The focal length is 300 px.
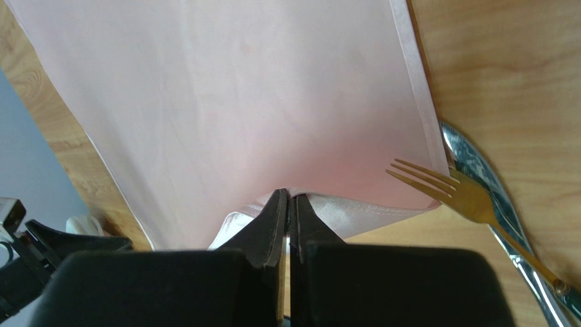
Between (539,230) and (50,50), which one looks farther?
(50,50)

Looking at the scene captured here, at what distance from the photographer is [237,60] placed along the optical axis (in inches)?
8.78

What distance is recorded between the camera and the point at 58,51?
0.381 meters

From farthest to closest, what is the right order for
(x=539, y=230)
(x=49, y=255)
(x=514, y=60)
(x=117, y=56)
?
(x=49, y=255)
(x=117, y=56)
(x=539, y=230)
(x=514, y=60)

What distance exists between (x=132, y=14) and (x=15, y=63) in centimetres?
38.8

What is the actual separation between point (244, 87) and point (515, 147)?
177mm

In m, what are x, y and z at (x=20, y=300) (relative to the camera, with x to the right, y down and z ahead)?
(-0.314, 0.159, 0.341)

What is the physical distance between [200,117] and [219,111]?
30mm

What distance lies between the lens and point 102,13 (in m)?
0.291

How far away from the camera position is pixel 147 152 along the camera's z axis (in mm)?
369

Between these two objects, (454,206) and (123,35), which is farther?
(123,35)

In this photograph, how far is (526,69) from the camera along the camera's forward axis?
133 mm

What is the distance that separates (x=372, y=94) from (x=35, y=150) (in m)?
0.733

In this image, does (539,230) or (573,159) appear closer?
(573,159)

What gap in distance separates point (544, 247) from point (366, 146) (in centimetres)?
11.1

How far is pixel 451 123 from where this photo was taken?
0.161 metres

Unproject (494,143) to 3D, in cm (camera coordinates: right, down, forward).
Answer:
(10.5, -1.0, 15.3)

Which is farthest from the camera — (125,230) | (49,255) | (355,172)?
(125,230)

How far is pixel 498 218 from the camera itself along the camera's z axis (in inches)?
6.56

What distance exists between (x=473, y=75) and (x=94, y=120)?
456mm

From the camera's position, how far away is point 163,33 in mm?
255

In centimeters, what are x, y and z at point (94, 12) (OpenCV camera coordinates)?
(-19.9, -15.4, 29.8)

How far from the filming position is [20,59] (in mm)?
466
